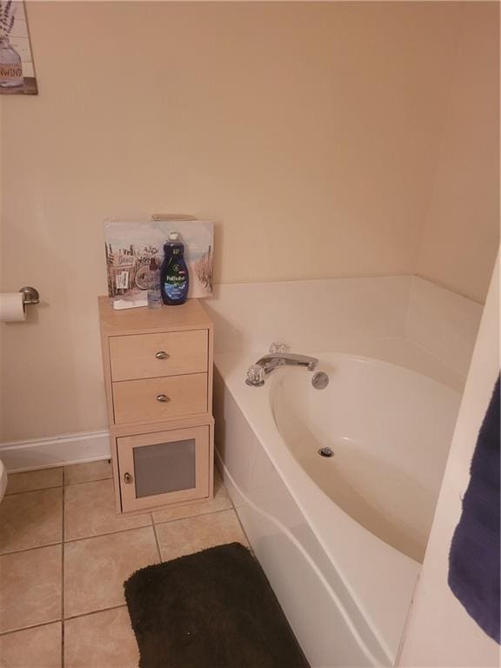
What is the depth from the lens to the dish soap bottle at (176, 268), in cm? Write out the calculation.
Edge pixels: (175, 232), (174, 306)
True size across the line of sight: about 25.9 cm
Apparent size = sqrt((175 - 174)^2 + (306 - 232)^2) = 74 px
Focal length: about 470 px
Distance = focal length * true size / apparent size = 470 * 25.9 / 74 = 164.5 cm
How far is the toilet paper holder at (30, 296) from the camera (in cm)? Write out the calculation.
Edge pixels: (19, 292), (38, 292)
True size across the line of sight: about 6.5 cm
Apparent size = 38 - 19 = 19 px
Distance = focal length * true size / apparent size = 470 * 6.5 / 19 = 160.8 cm
